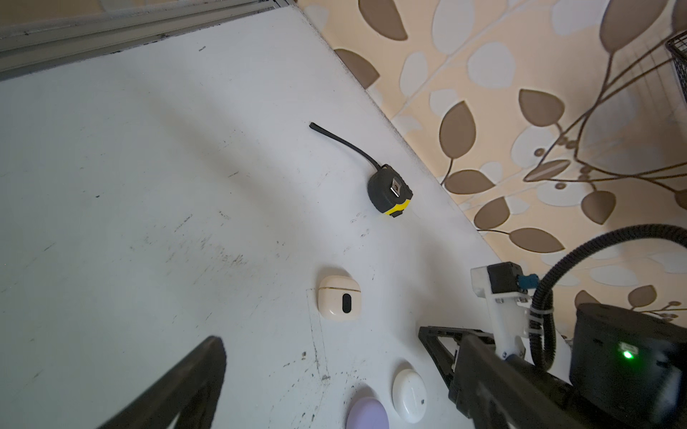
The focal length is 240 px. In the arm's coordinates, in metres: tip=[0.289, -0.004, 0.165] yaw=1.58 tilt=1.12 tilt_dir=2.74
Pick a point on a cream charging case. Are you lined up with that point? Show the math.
Cream charging case: at (340, 289)
Spot straight below the gripper: (226, 352)
Gap right in the picture ≈ 0.099 m
Gap up in the picture ≈ 0.057 m
Picture right, in the arm's axes = (cos(yaw), sin(yaw)) = (cos(1.58), sin(1.58)) = (-0.009, 1.000)
Picture up, in the arm's axes = (-sin(yaw), cos(yaw)) = (-1.000, -0.009)
Move = gap right × picture right + gap up × picture up = 0.099 × (-0.009, 1.000) + 0.057 × (-1.000, -0.009) = (-0.058, 0.098) m
Target = tip + move = (0.289, -0.004) + (-0.058, 0.098) = (0.231, 0.094) m
Distance to move = √((-0.058)² + 0.098²) = 0.114 m
Lined up (within 0.02 m)? 0.114 ≥ 0.02, so no
